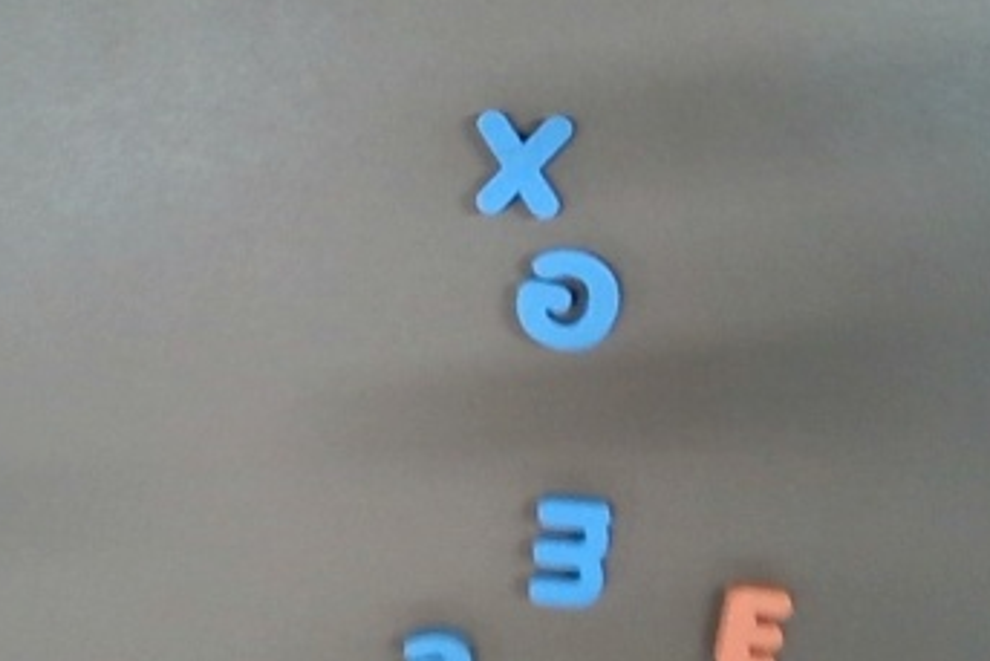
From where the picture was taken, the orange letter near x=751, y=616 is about 0.384 m away.
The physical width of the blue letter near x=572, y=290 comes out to 0.033 m.
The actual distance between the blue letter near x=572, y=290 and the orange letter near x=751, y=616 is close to 0.129 m.
